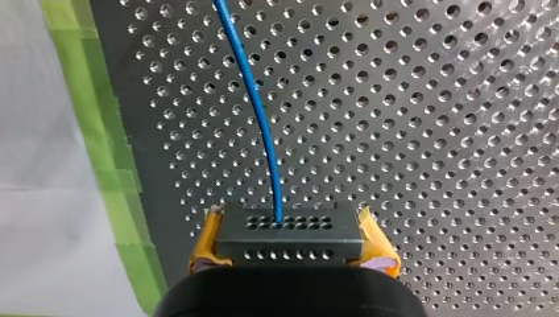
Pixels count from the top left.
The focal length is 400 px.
Find the depth of the worktop seen at (427, 132). (Unit: metres) Return JSON.
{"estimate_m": 0.319}
At what distance from the camera does pixel (91, 281) appear (metres)? Return JSON.
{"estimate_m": 0.467}
The black connector seen at (290, 229) nearer to the lens than the green tape seen at (99, 139)? Return JSON.
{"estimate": true}
What's the depth of pixel (476, 296) in this frame (metres)? Return JSON.
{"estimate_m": 0.399}
Pixel (40, 156) — depth (metres)? Return JSON.
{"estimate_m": 0.383}
Depth check: which is nearer the camera, pixel (455, 169) or pixel (346, 218)? Return JSON.
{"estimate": "pixel (346, 218)"}
Is pixel (450, 91) nearer to the camera than pixel (48, 107), or the other way round? Return JSON.
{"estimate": "pixel (450, 91)"}
